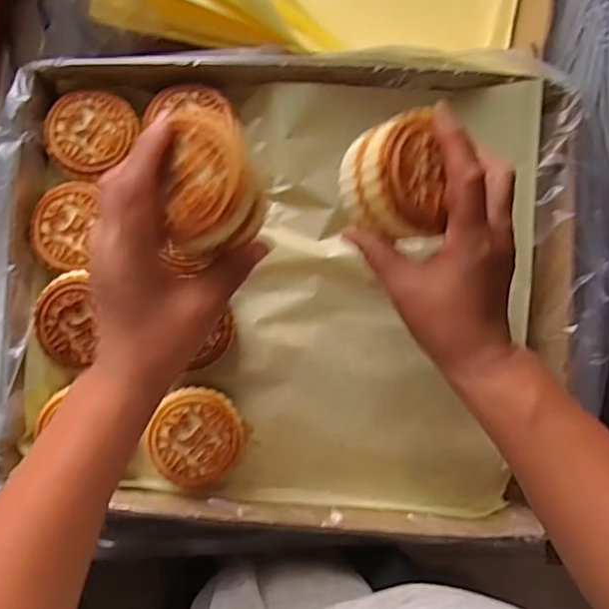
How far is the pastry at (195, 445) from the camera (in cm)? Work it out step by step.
Edges: (142, 438), (247, 438)
Physical span ~ 8.6 cm
Span in pixels = 247 - 142 = 105 px
Focal length ~ 560 px
Depth = focal length * physical span / span in pixels = 560 * 8.6 / 105 = 45.9 cm
